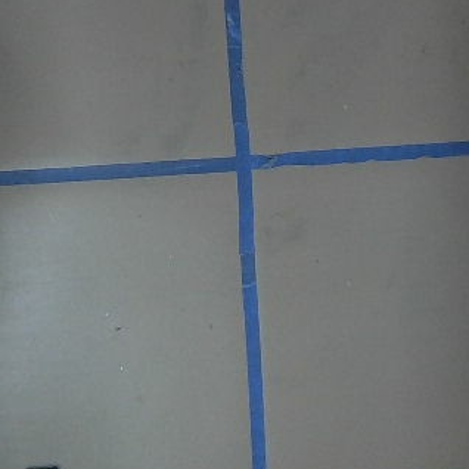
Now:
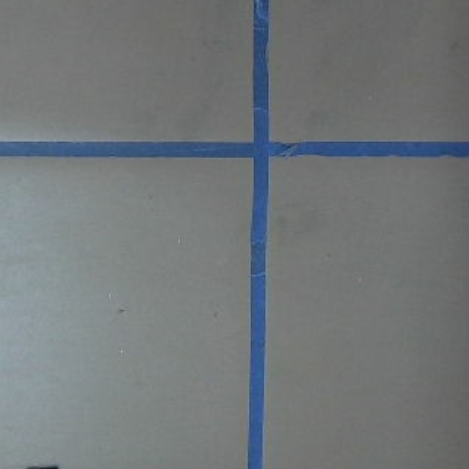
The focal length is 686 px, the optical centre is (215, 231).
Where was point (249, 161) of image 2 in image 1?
[233, 175]
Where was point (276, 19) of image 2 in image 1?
[249, 37]
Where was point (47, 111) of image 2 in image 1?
[35, 140]
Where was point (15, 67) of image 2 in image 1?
[1, 99]
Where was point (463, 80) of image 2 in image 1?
[435, 83]
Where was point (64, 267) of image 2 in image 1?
[60, 290]
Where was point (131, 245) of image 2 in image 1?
[124, 264]
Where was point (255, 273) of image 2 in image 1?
[246, 284]
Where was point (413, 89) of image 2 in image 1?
[387, 95]
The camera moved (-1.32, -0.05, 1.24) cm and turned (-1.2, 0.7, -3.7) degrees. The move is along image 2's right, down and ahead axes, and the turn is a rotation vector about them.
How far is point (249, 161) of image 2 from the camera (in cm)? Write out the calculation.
Match in image 1: (233, 175)
Lens distortion: small
Corrected for the turn = (233, 175) rotated by (1.2, -0.7, 3.7) degrees = (229, 162)
Shift in x = 229 - 249 = -20 px
Pixels from centre = 229 - 215 = 14 px
Depth = (focal length * move right - pixels from centre * move ahead) / shift = (686 * (-1.32) - 14 * 1.24) / (-20) = (-905.52 - 17.36) / (-20) = -922.88 / (-20) = 46.1 cm
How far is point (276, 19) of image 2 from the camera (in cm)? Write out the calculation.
Match in image 1: (249, 37)
Lens distortion: small
Corrected for the turn = (249, 37) rotated by (1.2, -0.7, 3.7) degrees = (254, 24)
Shift in x = 254 - 276 = -22 px
Pixels from centre = 254 - 215 = 39 px
Depth = (focal length * move right - pixels from centre * move ahead) / shift = (686 * (-1.32) - 39 * 1.24) / (-22) = (-905.52 - 48.36) / (-22) = -953.88 / (-22) = 43.4 cm
